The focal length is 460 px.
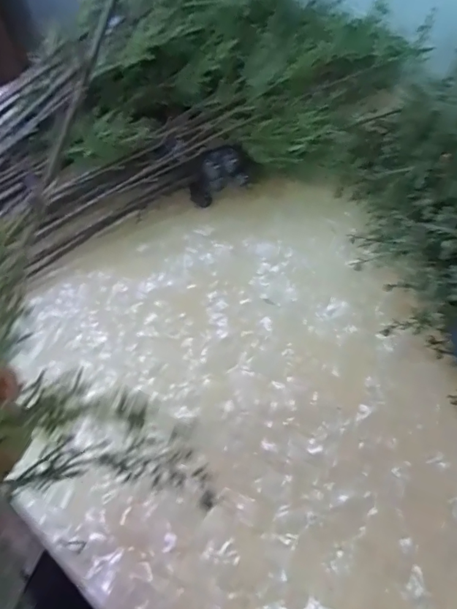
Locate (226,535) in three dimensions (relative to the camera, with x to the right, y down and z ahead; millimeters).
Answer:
(-1, 166, 331)

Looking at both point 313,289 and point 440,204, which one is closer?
point 440,204

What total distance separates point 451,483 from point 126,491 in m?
0.245

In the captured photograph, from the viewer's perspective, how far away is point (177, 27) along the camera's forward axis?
0.537 metres

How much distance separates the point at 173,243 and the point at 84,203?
0.338 ft

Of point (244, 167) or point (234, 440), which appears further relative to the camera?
point (244, 167)

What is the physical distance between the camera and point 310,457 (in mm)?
361

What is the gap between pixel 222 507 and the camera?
1.122 ft

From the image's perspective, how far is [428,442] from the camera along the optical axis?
0.367 m

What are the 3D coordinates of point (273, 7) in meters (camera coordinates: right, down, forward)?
(0.056, -0.367, 0.569)

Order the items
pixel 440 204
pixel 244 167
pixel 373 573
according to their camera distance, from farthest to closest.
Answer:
1. pixel 244 167
2. pixel 440 204
3. pixel 373 573

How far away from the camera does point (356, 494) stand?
1.142ft

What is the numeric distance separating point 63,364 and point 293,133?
0.333 meters

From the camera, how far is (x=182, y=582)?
31.5 centimetres

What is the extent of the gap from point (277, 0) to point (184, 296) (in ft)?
1.313

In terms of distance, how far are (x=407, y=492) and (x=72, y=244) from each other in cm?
38.3

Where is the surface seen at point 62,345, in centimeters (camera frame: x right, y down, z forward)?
(-15.0, 3.7, 41.7)

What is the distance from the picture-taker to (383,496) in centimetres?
34.7

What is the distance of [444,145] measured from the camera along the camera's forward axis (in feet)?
1.330

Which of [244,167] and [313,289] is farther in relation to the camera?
[244,167]

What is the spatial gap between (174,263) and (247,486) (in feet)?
0.744

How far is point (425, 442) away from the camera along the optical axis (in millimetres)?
368

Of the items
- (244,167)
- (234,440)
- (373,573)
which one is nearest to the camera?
(373,573)
